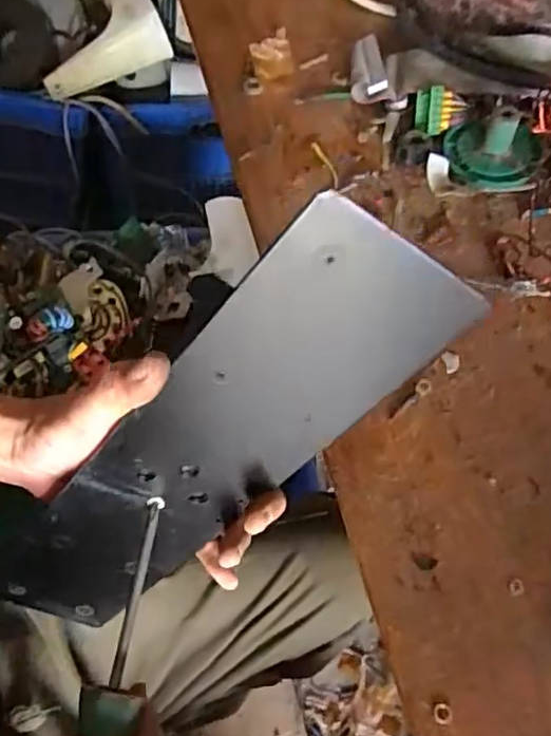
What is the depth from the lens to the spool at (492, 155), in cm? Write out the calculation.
Edge pixels: (443, 149), (541, 149)
True size across the view ≈ 6.7 cm
Size in the image = 541 - 443 = 98 px
Focal length ≈ 650 px
Distance = focal length * true size / size in the image = 650 * 6.7 / 98 = 44.4 cm
